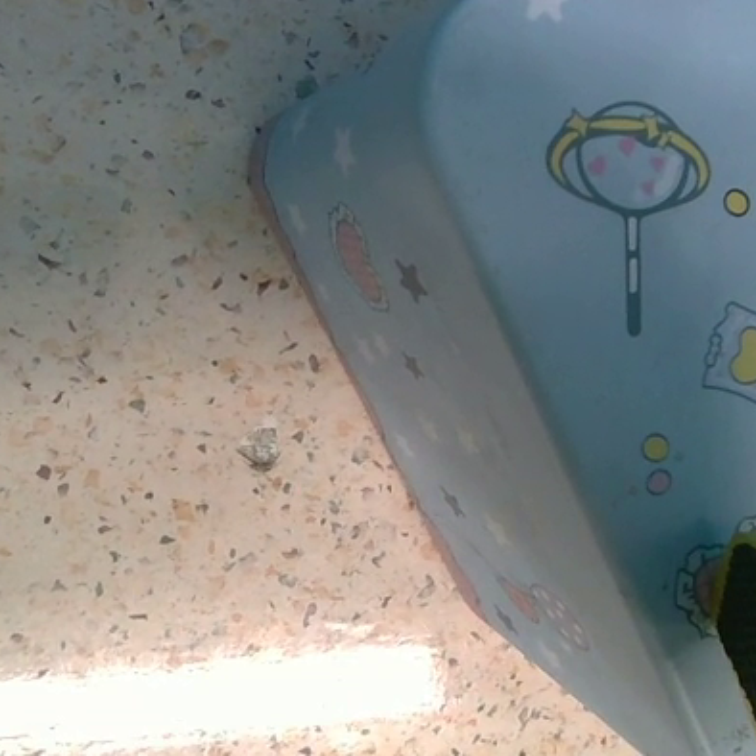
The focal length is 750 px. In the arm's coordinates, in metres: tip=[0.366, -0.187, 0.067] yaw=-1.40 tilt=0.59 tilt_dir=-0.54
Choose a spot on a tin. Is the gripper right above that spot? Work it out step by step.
Tin: pixel (618, 315)
Where the gripper would land: (227, 461)
Error right in the image ≈ 0.025 m
Error up in the image ≈ 0.032 m
Image right, in the arm's axes = (cos(yaw), sin(yaw)) = (cos(-1.40), sin(-1.40)) = (0.170, -0.985)
Image up, in the arm's axes = (-sin(yaw), cos(yaw)) = (0.985, 0.170)
Move = error right * image right + error up * image up = 0.025 * (0.170, -0.985) + 0.032 * (0.985, 0.170) = (0.036, -0.019) m
Goal = tip + move = (0.366, -0.187) + (0.036, -0.019) = (0.402, -0.206) m
Distance to move = sqrt(0.036^2 + (-0.019)^2) = 0.041 m
Lined up (within 0.02 m)? 0.041 >= 0.02, so no
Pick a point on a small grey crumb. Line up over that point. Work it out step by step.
Small grey crumb: pixel (261, 448)
Where the gripper would land: (227, 461)
Error right in the image ≈ 0.007 m
Error up in the image ≈ 0.003 m
Image right, in the arm's axes = (cos(yaw), sin(yaw)) = (cos(-1.40), sin(-1.40)) = (0.170, -0.985)
Image up, in the arm's axes = (-sin(yaw), cos(yaw)) = (0.985, 0.170)
Move = error right * image right + error up * image up = 0.007 * (0.170, -0.985) + 0.003 * (0.985, 0.170) = (0.004, -0.006) m
Goal = tip + move = (0.366, -0.187) + (0.004, -0.006) = (0.370, -0.193) m
Distance to move = sqrt(0.004^2 + (-0.006)^2) = 0.007 m
Lined up before moving (within 0.02 m)? 0.007 < 0.02, so yes
